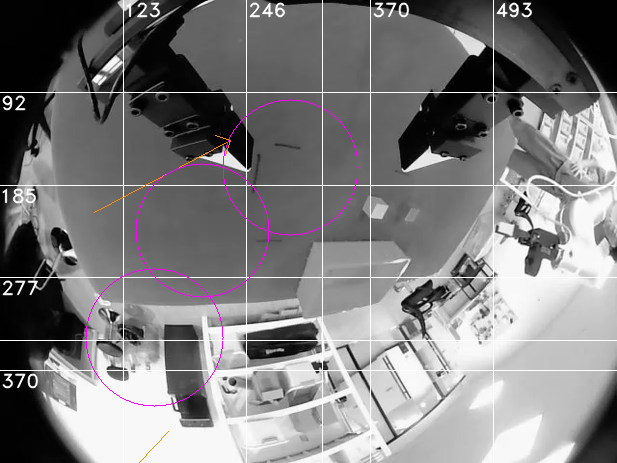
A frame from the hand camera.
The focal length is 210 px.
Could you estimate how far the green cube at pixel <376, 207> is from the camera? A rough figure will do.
35 cm
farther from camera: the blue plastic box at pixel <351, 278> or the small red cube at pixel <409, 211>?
The blue plastic box
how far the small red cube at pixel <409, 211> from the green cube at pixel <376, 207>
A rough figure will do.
10 cm
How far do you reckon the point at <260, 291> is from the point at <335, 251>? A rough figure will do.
19 cm
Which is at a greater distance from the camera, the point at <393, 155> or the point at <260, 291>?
The point at <260, 291>
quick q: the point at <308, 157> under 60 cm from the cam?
Yes
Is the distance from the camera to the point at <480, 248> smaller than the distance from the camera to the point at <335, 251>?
No
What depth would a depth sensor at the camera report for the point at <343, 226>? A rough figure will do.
39 cm
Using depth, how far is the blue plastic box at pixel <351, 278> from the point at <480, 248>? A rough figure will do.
339 cm
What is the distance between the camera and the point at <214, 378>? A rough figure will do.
114 cm
